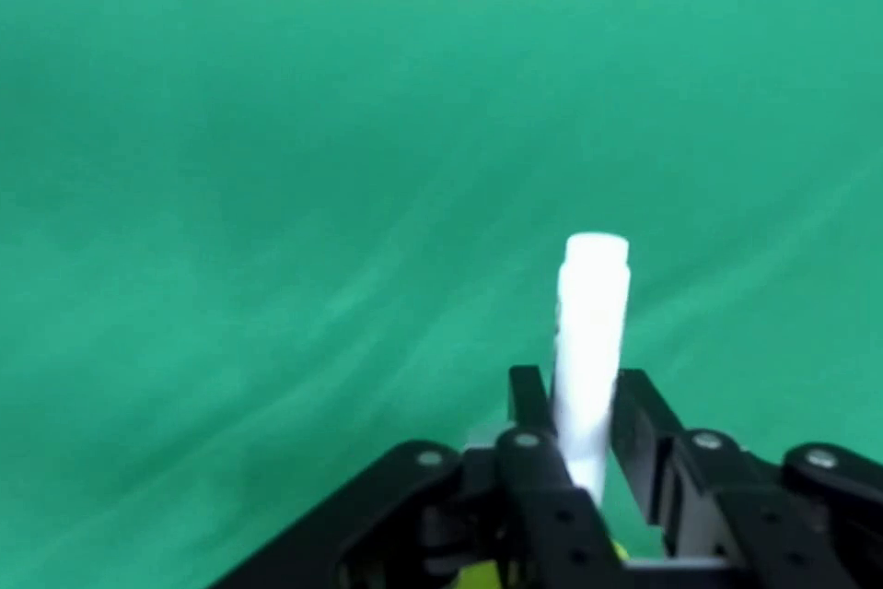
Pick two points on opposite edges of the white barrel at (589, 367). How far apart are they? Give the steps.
Real size ≈ 1.4 cm
Edge pixels: (555, 364), (618, 371)
Size in pixels = √((618 − 555)² + (371 − 364)²) = 63 px
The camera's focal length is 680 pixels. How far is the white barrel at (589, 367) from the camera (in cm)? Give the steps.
Depth = focal length × real size / size in pixels = 680 × 1.4 / 63 = 15.1 cm
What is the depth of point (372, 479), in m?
0.114
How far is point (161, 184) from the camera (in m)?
0.310
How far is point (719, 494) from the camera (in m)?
0.104
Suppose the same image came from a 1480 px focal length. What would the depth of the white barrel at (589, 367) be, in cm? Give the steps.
Depth = focal length × real size / size in pixels = 1480 × 1.4 / 63 = 32.9 cm
